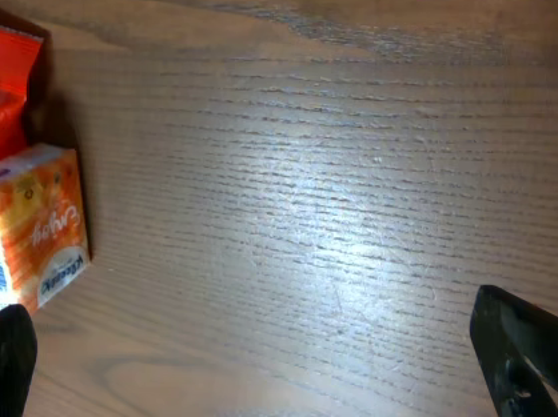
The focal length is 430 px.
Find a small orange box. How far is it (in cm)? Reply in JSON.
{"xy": [19, 196], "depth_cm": 18.9}
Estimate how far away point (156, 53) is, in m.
0.18
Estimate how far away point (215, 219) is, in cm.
20.5
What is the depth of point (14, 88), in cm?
19.5
